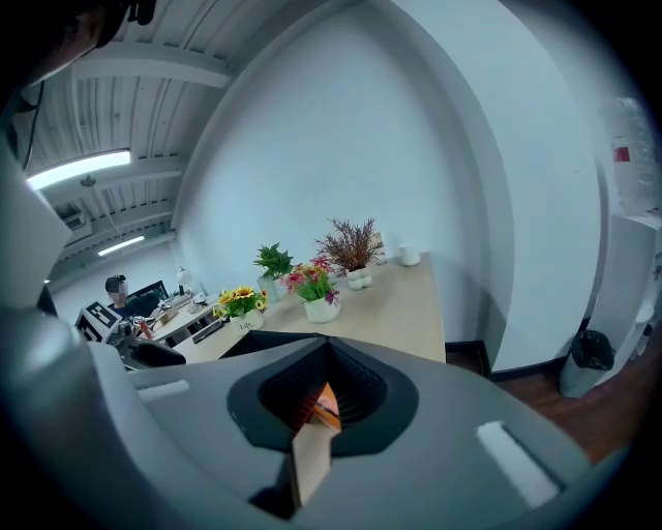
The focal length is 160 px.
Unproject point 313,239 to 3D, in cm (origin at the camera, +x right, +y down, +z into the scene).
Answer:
(-11.3, -15.5, 98.7)

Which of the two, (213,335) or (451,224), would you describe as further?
(451,224)

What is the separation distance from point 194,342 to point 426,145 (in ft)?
4.561

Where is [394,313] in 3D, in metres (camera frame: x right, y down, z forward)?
(0.168, 0.132, 0.390)

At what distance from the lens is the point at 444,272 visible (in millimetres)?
722

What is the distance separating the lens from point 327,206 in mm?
889

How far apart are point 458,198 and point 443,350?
715 mm

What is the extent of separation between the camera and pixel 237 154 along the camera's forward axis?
1.085 metres

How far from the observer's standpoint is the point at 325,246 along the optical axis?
24.19 inches

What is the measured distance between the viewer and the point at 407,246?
2.078ft

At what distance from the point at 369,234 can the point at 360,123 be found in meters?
0.652

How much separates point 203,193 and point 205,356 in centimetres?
193.8

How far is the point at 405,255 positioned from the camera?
645 mm

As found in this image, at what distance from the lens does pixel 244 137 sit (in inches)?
39.69

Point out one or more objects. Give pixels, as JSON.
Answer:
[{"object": "orange pack", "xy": [326, 407]}]

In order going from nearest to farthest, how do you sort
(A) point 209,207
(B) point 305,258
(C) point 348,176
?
(C) point 348,176
(B) point 305,258
(A) point 209,207

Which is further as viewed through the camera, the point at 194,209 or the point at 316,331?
the point at 194,209

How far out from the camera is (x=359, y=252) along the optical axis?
0.553m
